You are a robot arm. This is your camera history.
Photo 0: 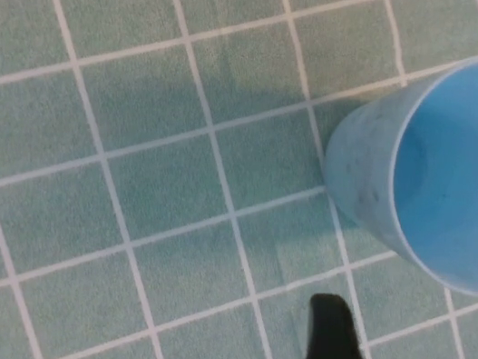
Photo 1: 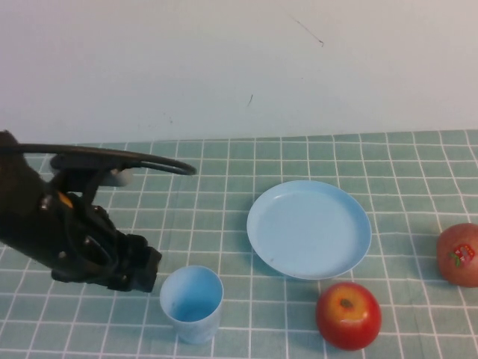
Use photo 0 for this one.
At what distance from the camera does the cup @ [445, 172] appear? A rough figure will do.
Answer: 271 millimeters
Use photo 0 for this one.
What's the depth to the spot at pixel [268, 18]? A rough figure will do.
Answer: 269 millimeters
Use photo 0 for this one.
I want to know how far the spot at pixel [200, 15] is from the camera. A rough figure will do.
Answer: 262 millimeters
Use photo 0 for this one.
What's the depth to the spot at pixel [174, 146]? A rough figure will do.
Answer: 260 millimeters
